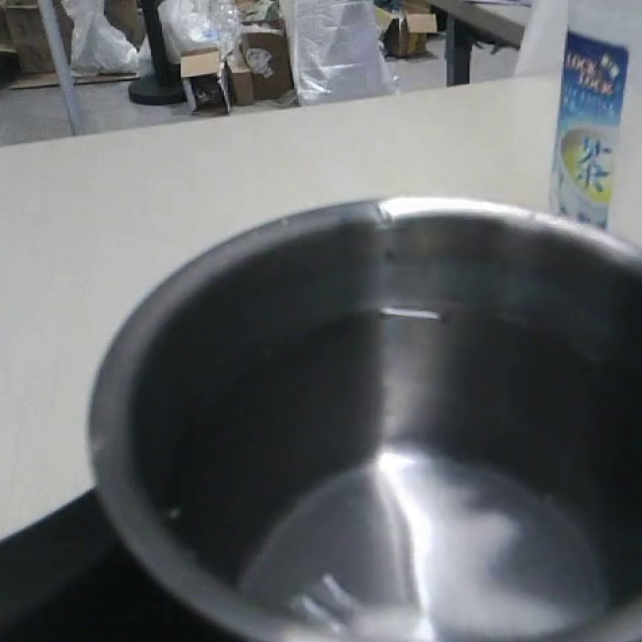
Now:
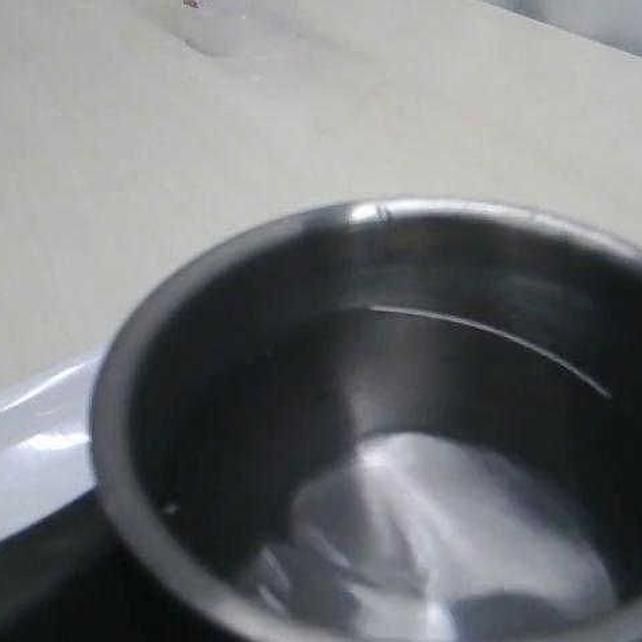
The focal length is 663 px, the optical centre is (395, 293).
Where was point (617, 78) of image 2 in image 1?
out of view
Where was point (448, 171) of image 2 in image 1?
out of view
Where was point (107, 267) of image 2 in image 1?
out of view
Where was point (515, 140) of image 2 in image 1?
out of view
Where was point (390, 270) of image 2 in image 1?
moved
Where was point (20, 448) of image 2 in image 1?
out of view
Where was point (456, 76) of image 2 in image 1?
out of view
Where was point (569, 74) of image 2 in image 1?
out of view
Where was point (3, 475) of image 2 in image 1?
out of view
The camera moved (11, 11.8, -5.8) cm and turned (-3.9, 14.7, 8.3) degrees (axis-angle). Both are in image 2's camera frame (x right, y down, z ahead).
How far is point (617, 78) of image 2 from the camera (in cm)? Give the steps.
Match in image 1: out of view, so can't triangulate
Depth by eye ≈ 38.4 cm
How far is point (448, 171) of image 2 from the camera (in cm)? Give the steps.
Match in image 1: out of view, so can't triangulate
Depth by eye ≈ 29.0 cm
